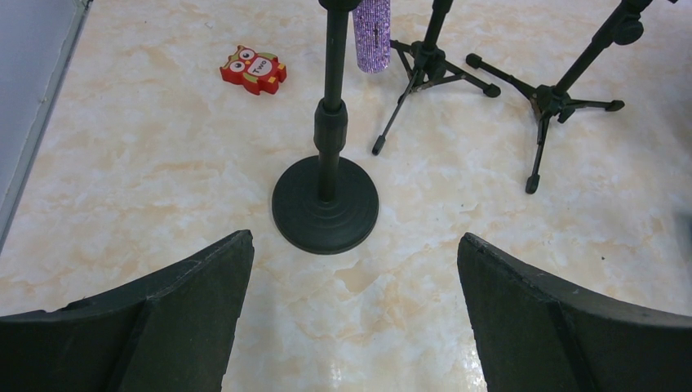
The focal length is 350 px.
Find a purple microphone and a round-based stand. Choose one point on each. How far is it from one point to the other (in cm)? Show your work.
Purple microphone: pixel (370, 59), depth: about 38.7 cm
Round-based stand: pixel (325, 228), depth: about 34.4 cm
Difference in the image plane: about 18.7 cm
Depth difference = 38.7 - 34.4 = 4.3 cm
Straight-line distance = sqrt(difference in the image plane^2 + depth difference^2) = sqrt(18.7^2 + 4.3^2) = 19.2 cm
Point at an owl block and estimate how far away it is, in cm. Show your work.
Pixel: (253, 69)
Edge pixels: (228, 58), (281, 82)
Apparent span = sqrt((281 - 228)^2 + (82 - 58)^2) = 58 px
Real span: about 7.2 cm
Distance from the camera = focal length * real span / apparent span = 350 * 7.2 / 58 = 43.4 cm
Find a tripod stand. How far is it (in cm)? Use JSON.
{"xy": [431, 65], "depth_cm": 39.8}
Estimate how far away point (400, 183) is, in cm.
39.3
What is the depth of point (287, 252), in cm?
34.5
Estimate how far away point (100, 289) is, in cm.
31.4
